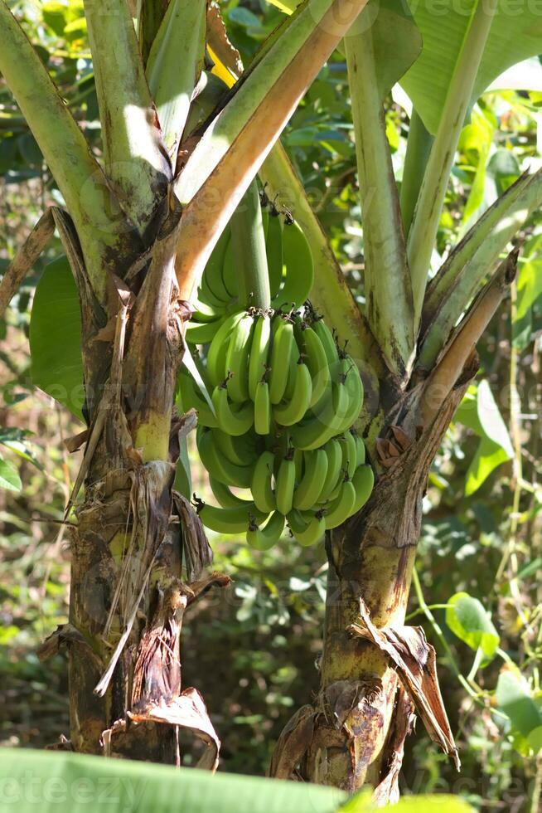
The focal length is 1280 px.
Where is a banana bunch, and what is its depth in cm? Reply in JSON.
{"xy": [278, 427], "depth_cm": 238.2}
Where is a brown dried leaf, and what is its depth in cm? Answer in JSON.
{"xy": [413, 674], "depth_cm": 237.7}
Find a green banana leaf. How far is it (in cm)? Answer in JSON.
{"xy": [58, 336], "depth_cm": 255.8}
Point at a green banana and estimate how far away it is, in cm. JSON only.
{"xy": [295, 268], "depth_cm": 246.6}
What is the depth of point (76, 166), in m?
2.123
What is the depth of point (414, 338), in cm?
252.8
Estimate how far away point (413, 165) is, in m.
2.744
